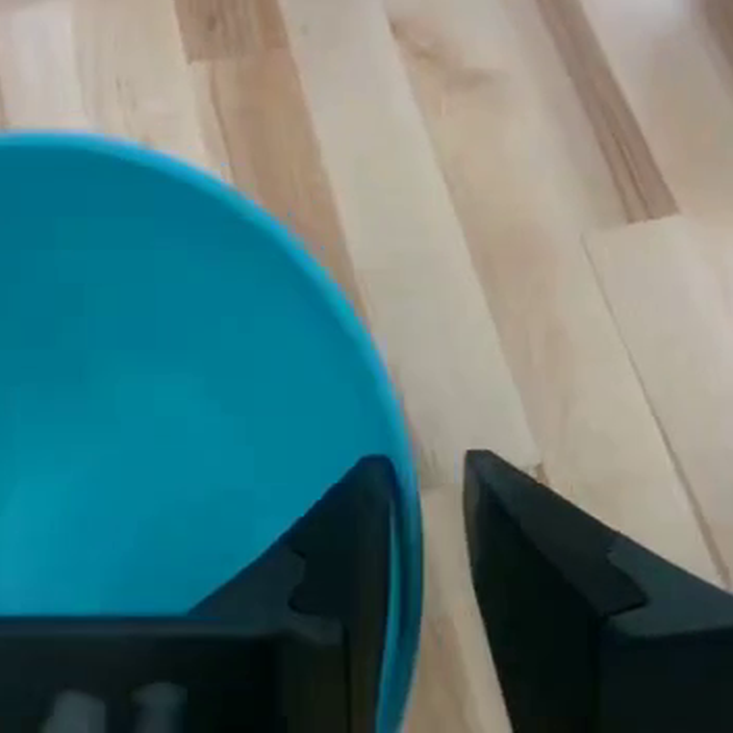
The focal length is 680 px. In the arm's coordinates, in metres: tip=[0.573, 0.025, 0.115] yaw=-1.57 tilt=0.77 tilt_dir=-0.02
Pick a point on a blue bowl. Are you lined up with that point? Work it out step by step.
Blue bowl: at (42, 388)
Where the gripper would land if lowered vertically: (389, 570)
Error right in the image: about -0.085 m
Error up in the image: about 0.033 m
Image right, in the arm's axes = (cos(yaw), sin(yaw)) = (cos(-1.57), sin(-1.57)) = (0.001, -1.000)
Image up, in the arm's axes = (-sin(yaw), cos(yaw)) = (1.000, 0.001)
Move = error right * image right + error up * image up = -0.085 * (0.001, -1.000) + 0.033 * (1.000, 0.001) = (0.033, 0.085) m
Goal = tip + move = (0.573, 0.025) + (0.033, 0.085) = (0.606, 0.110) m
Length of the move = sqrt(0.033^2 + 0.085^2) = 0.091 m
Lined up (within 0.02 m)? 0.091 >= 0.02, so no
